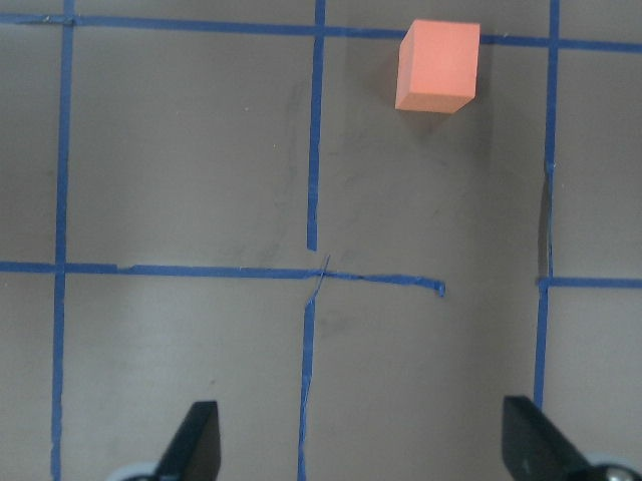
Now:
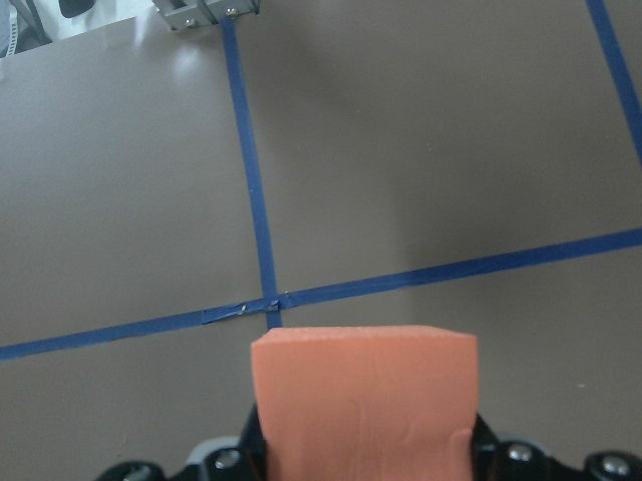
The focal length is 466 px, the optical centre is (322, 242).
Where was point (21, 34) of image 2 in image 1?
out of view
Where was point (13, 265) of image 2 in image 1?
out of view
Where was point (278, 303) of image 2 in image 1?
[72, 19]
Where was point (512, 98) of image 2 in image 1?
out of view
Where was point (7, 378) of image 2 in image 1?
out of view
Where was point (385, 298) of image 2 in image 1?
[146, 35]
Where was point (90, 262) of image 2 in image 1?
out of view
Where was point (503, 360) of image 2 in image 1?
[209, 88]
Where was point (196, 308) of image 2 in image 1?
[12, 14]
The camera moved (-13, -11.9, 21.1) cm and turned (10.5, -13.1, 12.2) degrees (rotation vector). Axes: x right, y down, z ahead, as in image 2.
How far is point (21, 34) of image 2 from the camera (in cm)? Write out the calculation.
Same point in image 1: out of view, so can't triangulate
Depth by eye ≈ 38.2 cm
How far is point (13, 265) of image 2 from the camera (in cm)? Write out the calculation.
Same point in image 1: out of view, so can't triangulate
Depth by eye ≈ 35.1 cm
